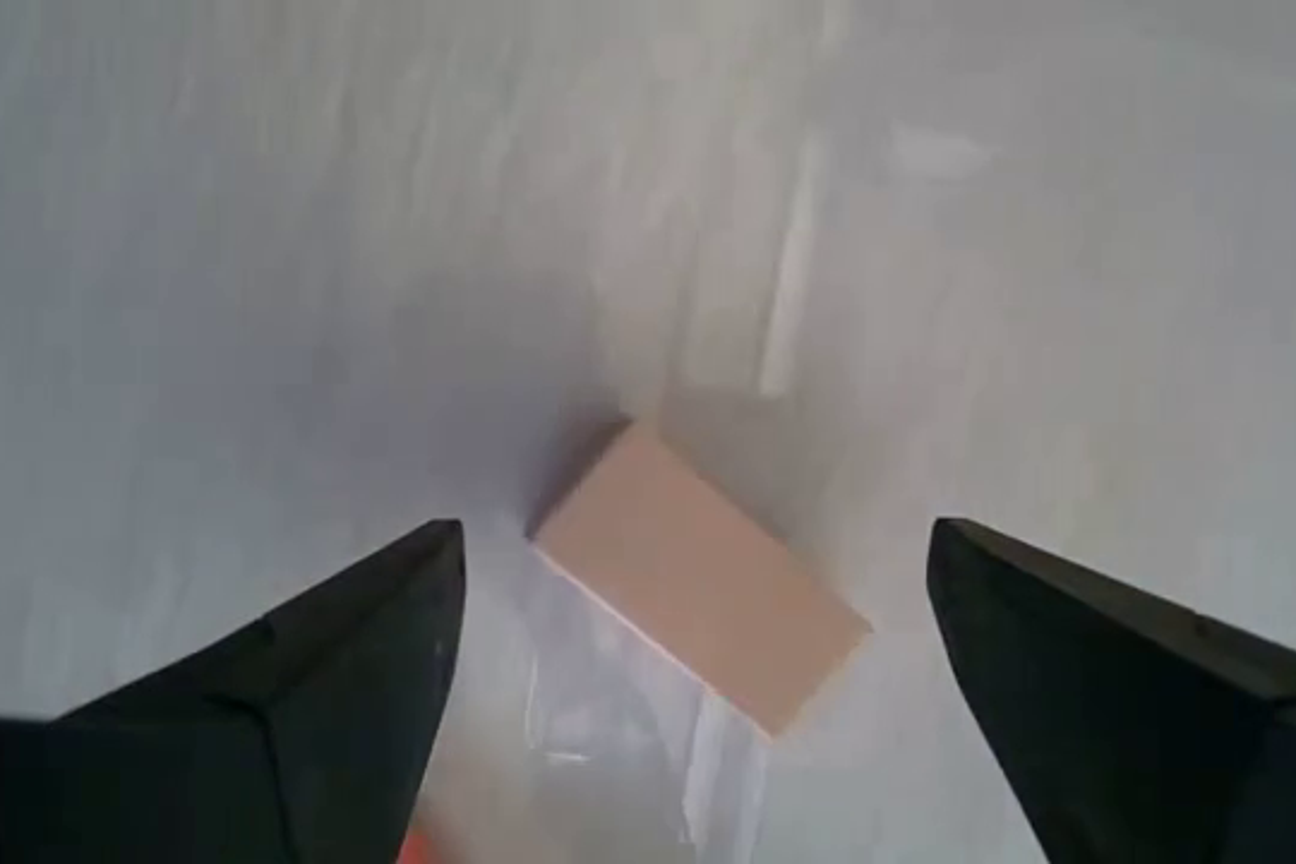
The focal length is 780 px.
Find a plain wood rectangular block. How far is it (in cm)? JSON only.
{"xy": [697, 577], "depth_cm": 14.3}
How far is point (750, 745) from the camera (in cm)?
16.0
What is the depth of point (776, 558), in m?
0.144
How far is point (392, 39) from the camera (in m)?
0.138
